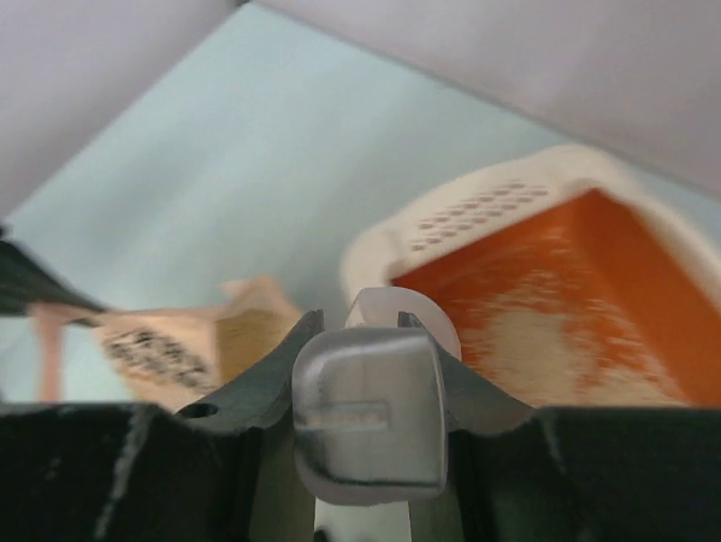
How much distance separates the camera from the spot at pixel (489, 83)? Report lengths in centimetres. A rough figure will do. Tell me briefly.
The depth is 63cm.
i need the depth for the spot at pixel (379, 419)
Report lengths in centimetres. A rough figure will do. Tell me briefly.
That's 8cm.
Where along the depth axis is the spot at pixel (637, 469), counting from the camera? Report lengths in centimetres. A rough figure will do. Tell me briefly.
About 3cm from the camera.
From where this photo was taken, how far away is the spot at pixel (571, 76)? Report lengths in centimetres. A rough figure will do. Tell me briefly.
Close to 54cm.
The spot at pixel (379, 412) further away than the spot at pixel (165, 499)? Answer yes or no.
yes
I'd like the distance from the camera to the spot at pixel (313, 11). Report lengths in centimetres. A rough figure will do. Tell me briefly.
That's 77cm.
